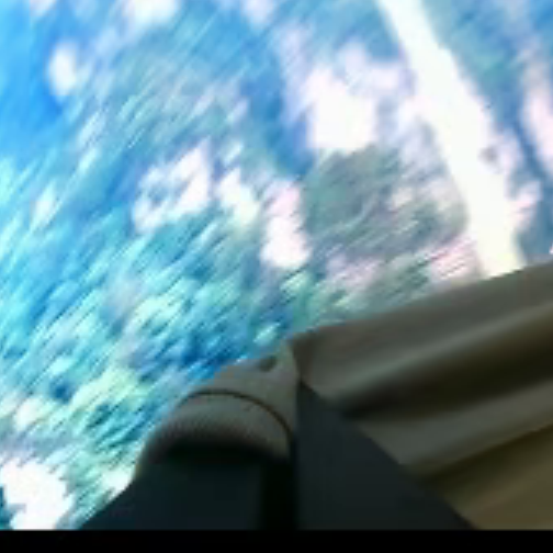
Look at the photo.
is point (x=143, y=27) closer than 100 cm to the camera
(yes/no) Yes.
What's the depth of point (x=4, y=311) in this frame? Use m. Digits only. 0.488
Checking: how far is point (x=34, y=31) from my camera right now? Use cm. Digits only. 52.6
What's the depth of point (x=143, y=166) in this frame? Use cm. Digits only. 53.7
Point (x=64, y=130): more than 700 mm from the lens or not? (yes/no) No.
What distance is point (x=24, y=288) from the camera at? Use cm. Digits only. 49.4
